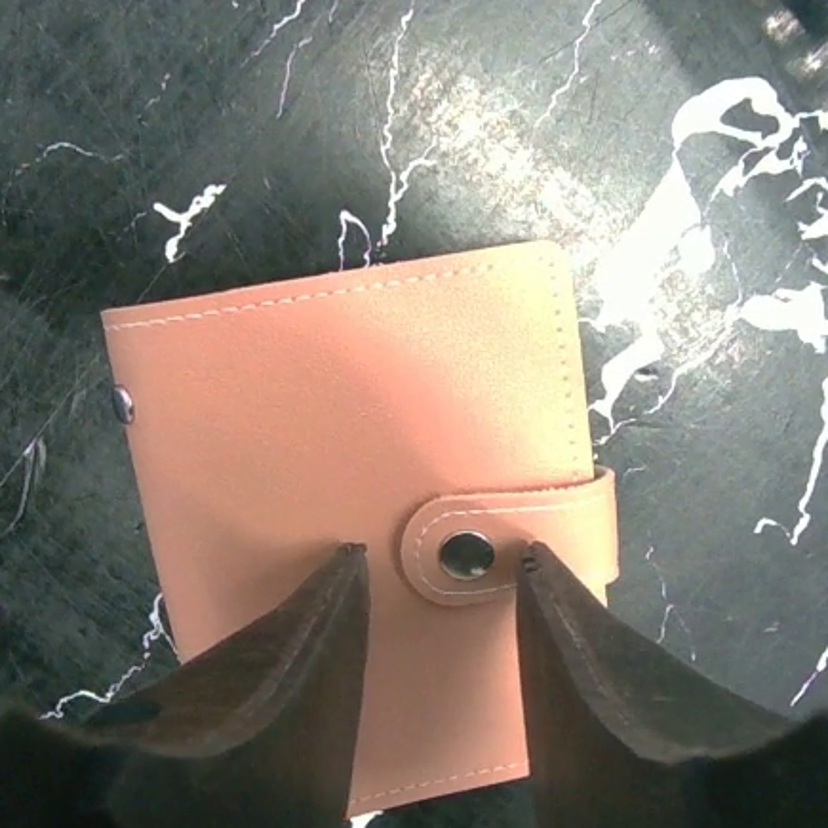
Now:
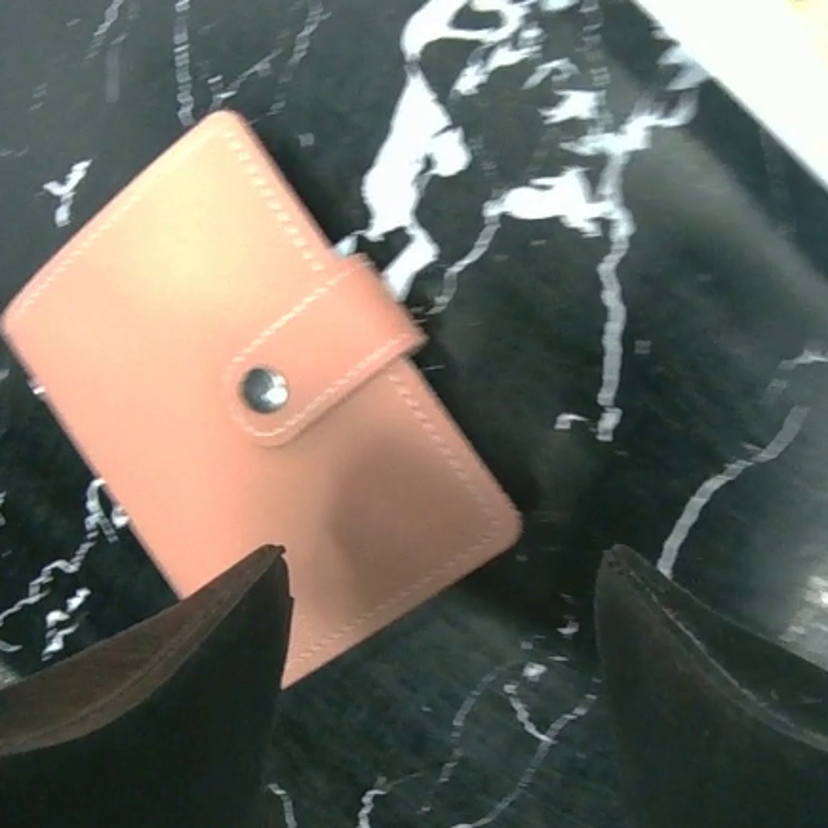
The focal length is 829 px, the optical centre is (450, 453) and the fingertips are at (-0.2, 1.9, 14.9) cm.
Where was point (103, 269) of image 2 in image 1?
[280, 336]
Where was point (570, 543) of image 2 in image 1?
[743, 640]
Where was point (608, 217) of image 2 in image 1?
out of view
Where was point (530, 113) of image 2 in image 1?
[783, 224]
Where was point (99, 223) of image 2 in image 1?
[295, 289]
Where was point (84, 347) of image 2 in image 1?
[221, 410]
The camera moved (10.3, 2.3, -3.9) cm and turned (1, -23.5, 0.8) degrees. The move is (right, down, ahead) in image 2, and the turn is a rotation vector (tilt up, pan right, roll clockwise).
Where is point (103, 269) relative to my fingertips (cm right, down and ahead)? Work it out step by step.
Same point in image 1: (280, 336)
Lens distortion: small
Without the rotation = (280, 336) rotated by (-1, 23.5, -0.8) degrees = (623, 351)
Disparity in x = 623 - 103 = 520 px
Pixels from centre = 623 - 450 = 173 px
Depth = (focal length * move right - pixels from centre * move ahead) / disparity = (829 * 10.3 - 173 * (-3.9)) / 520 = (8538.7 - (-674.7)) / 520 = 9213.4 / 520 = 17.7 cm
Right of the camera = (x - centre x) * depth / focal length = (103 - 450) * 17.7 / 829 = -7.4 cm
Down from the camera = (y - centre y) * depth / focal length = (269 - 453) * 17.7 / 829 = -3.9 cm
Offset = (right, down, depth) - fingertips = (-7.4, -3.9, 17.7) - (-0.2, 1.9, 14.9) = (-7.2, -5.8, 2.8) cm
Between the fingers? no
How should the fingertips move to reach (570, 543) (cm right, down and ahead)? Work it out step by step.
Same point in image 1: (743, 640)
Lens distortion: small
Without the rotation = (743, 640) rotated by (-1, 23.5, -0.8) degrees = (1229, 704)
Disparity in x = 1229 - 570 = 659 px
Pixels from centre = 1229 - 450 = 779 px
Depth = (focal length * move right - pixels from centre * move ahead) / disparity = (829 * 10.3 - 779 * (-3.9)) / 659 = (8538.7 - (-3038.1)) / 659 = 11576.8 / 659 = 17.6 cm
Right of the camera = (x - centre x) * depth / focal length = (570 - 450) * 17.6 / 829 = 2.5 cm
Down from the camera = (y - centre y) * depth / focal length = (543 - 453) * 17.6 / 829 = 1.9 cm
Offset = (right, down, depth) - fingertips = (2.5, 1.9, 17.6) - (-0.2, 1.9, 14.9) = (2.7, 0.0, 2.7) cm
Between the fingers? no
